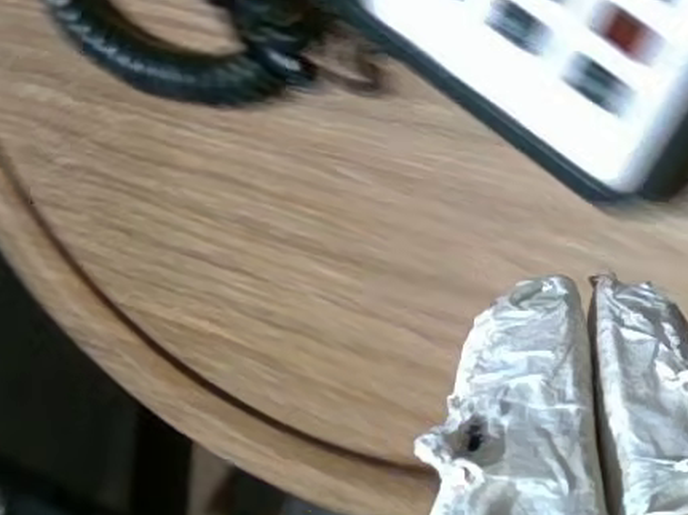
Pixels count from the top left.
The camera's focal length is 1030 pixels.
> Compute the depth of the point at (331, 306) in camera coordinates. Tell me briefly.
The distance between the lens and the point at (331, 306) is 30.5 cm.
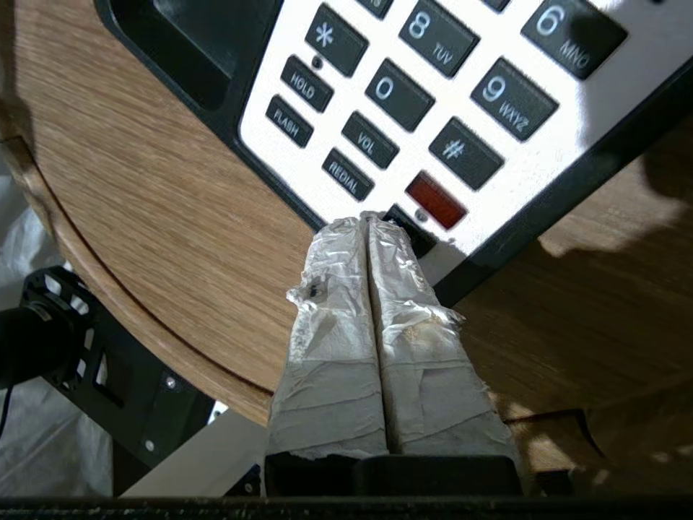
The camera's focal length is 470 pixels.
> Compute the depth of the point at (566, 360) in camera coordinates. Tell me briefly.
The distance between the lens and the point at (566, 360) is 14.6 cm.
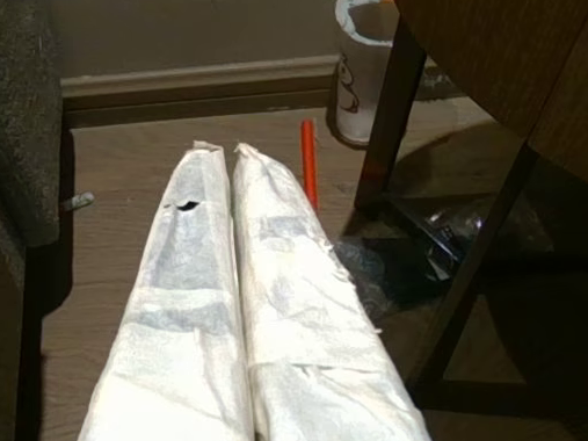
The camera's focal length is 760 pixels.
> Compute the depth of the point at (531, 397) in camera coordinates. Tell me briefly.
The distance between the lens and the point at (531, 397) is 80.8 cm.
